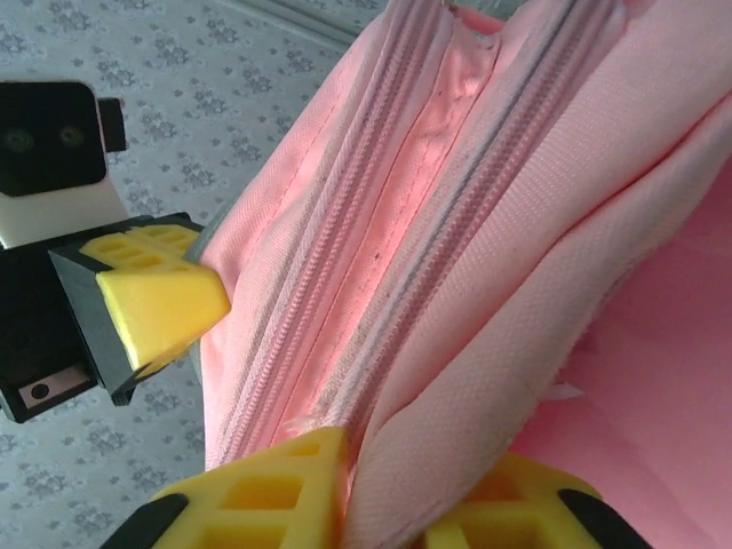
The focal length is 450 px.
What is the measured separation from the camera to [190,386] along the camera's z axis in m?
0.669

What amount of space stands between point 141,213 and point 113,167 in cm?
7.1

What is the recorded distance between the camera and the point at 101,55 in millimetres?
605

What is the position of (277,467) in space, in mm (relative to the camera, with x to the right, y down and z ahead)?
(-13, 27, 62)

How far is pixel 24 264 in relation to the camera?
16.7 cm

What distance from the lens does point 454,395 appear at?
5.8cm

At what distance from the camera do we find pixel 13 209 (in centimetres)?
15.5

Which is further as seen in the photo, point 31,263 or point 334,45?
point 334,45

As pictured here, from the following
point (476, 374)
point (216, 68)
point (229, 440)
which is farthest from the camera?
point (216, 68)

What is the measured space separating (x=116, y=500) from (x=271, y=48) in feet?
2.346

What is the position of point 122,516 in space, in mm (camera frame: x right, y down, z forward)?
(-348, 344, 627)

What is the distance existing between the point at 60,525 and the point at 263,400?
656mm

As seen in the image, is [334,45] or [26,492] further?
[334,45]

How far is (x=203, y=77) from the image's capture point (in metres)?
0.667

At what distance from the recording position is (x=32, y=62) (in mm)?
570

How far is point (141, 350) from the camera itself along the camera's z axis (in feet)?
0.443

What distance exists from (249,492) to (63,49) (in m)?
0.729

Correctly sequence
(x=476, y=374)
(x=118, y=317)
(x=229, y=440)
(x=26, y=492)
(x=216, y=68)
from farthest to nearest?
(x=216, y=68) > (x=26, y=492) > (x=118, y=317) > (x=229, y=440) > (x=476, y=374)

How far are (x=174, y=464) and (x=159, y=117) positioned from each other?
512 mm

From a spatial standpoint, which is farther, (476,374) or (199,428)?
(199,428)

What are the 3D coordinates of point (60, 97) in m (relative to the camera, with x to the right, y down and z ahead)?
(-0.129, -0.073, 0.184)

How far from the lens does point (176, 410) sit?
25.98 inches

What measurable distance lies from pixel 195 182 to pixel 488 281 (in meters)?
0.676
